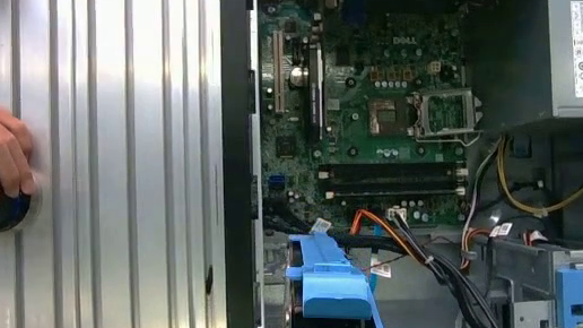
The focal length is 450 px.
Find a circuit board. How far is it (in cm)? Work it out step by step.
Position in the image: (390, 121)
Edge pixels: (364, 25), (364, 207)
Size in the image = 207 - 25 = 182 px
Physical size ~ 19.7 cm
Depth = focal length * physical size / size in the image = 450 * 19.7 / 182 = 48.7 cm
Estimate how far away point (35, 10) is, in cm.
48.2
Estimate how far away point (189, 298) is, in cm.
48.6
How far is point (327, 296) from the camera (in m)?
0.111
